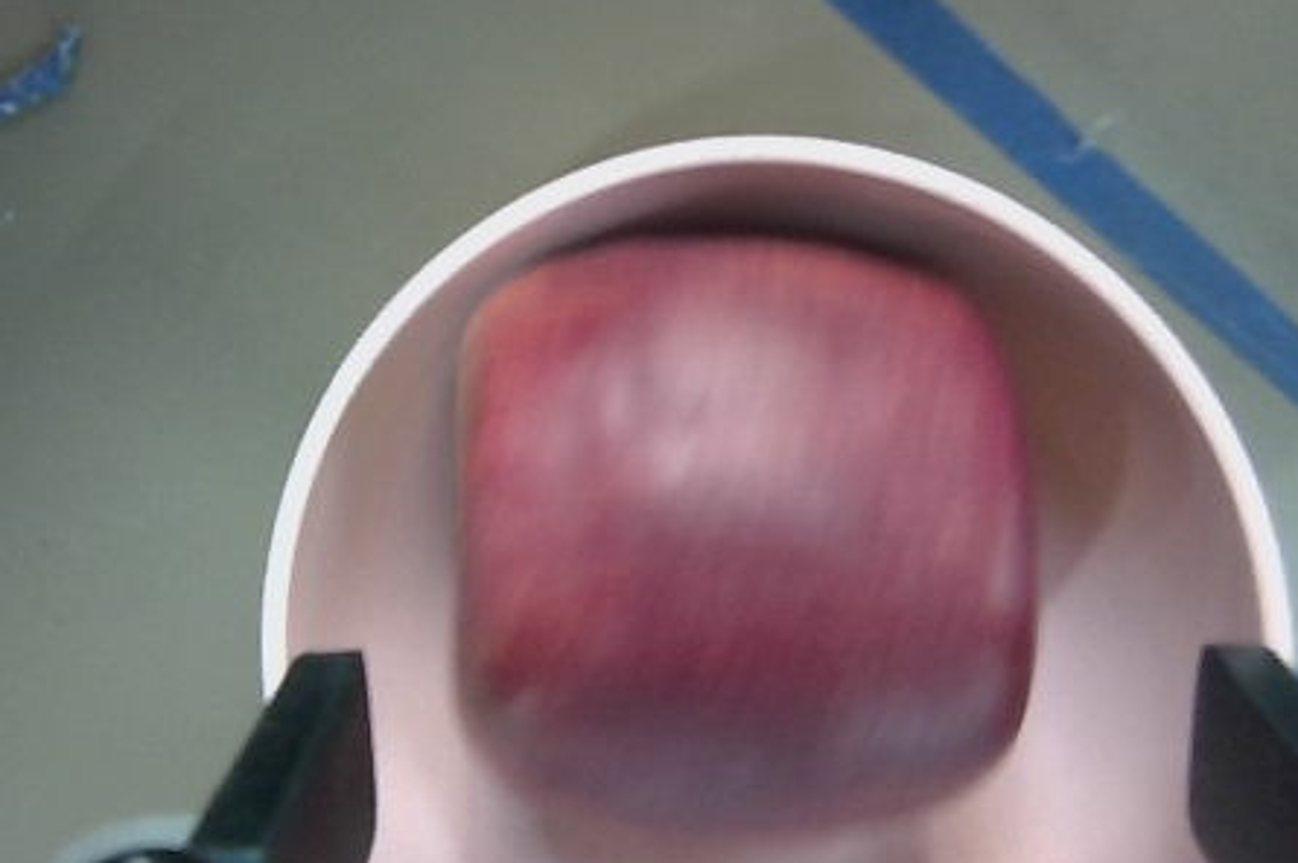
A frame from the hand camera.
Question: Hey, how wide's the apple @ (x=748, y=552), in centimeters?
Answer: about 6.6 cm

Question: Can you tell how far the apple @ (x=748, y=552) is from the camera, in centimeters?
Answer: about 14.9 cm

